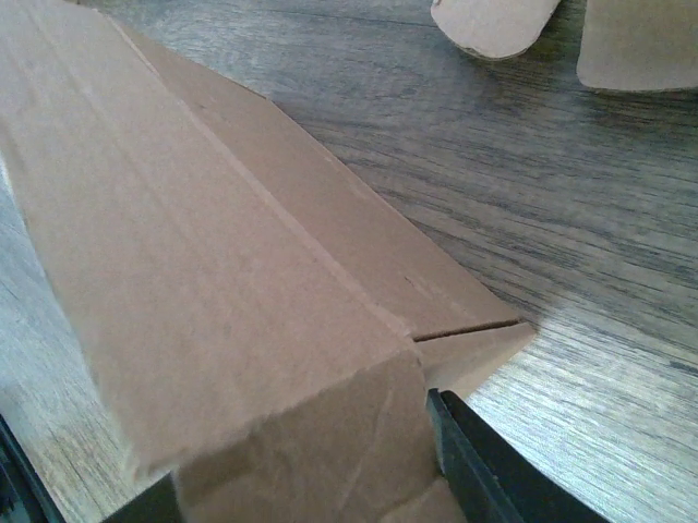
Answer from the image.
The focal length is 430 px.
I'm trying to figure out if pixel [59, 32] or pixel [384, 363] is closer to the camera. Which? Reply in plain English. Answer: It's pixel [384, 363].
Pixel [327, 501] and pixel [435, 289]: distance? Reply in plain English. Answer: Around 73mm, point to point.
Any idea how far pixel [311, 213] is from pixel [15, 243]? Reply in plain English. Answer: Just about 471mm.
Is pixel [618, 292] or pixel [311, 213] the nearer one? Reply in plain English. Answer: I'd say pixel [311, 213].
How much farther into the scene does pixel [15, 243] lie than pixel [435, 289]? Reply in plain English. Answer: 316mm farther.
How far away from the viewer does pixel [327, 501] sit? Reply in plain English. Answer: The depth is 66mm.
For the log: distance between pixel [618, 292] and pixel [384, 363]? Reply in plain English. Answer: Close to 105mm.
